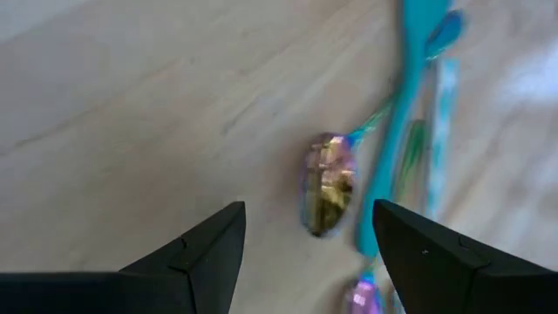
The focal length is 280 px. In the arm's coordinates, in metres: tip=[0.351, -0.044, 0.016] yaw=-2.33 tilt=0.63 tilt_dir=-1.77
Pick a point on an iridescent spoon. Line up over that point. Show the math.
Iridescent spoon: pixel (325, 182)
Spot straight below the gripper: (297, 206)
Offset right in the picture ≈ 0.009 m
Offset up in the picture ≈ 0.010 m
Picture right, in the arm's axes = (cos(yaw), sin(yaw)) = (cos(-2.33), sin(-2.33)) = (-0.688, -0.725)
Picture up, in the arm's axes = (-sin(yaw), cos(yaw)) = (0.725, -0.688)
Move = offset right · picture right + offset up · picture up = 0.009 · (-0.688, -0.725) + 0.010 · (0.725, -0.688) = (0.001, -0.013) m
New position = tip + move = (0.351, -0.044) + (0.001, -0.013) = (0.352, -0.057) m
Length of the move = √(0.001² + (-0.013)²) = 0.013 m
Already lined up (within 0.02 m)? 0.013 < 0.02, so yes
